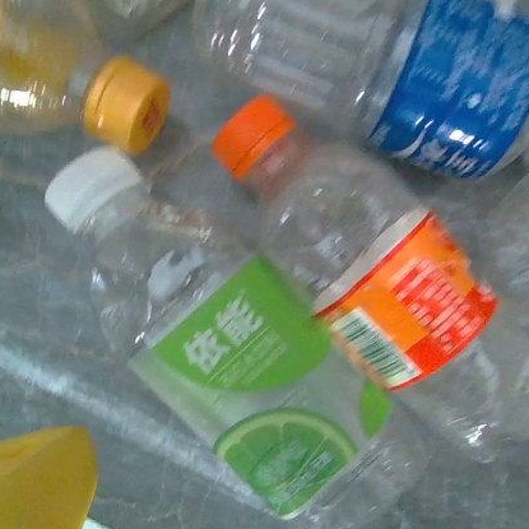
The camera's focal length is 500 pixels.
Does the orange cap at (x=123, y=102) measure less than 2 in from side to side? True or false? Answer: true
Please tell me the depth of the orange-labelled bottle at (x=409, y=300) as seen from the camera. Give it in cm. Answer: about 16.7 cm
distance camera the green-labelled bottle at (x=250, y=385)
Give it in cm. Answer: about 16.0 cm
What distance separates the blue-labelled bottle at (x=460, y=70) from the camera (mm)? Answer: about 162 mm
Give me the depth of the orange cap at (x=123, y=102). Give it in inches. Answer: about 6.7 in
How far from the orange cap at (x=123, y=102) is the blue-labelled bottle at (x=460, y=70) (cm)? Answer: about 11.5 cm
